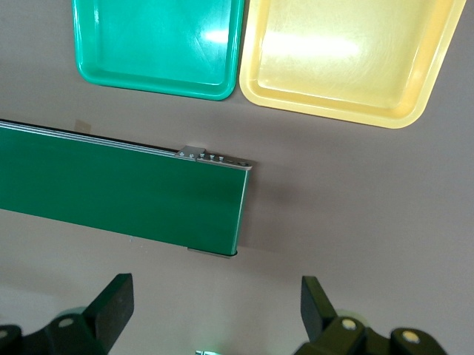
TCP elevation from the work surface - 13in.
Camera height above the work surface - 18in.
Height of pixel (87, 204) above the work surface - 3in.
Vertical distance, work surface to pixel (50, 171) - 3in.
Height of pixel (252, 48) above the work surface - 1in.
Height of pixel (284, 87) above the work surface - 0in.
